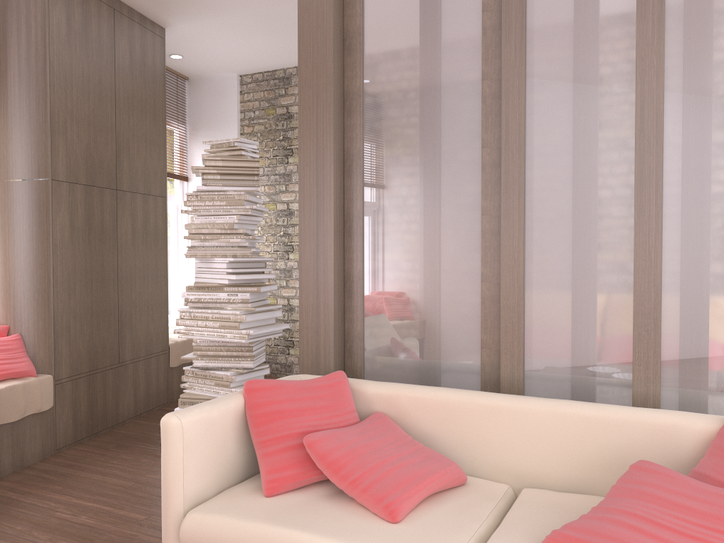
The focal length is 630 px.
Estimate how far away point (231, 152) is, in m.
4.187
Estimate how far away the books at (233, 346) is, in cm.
418.1
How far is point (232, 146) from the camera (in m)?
4.173
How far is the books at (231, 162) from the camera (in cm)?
418.0
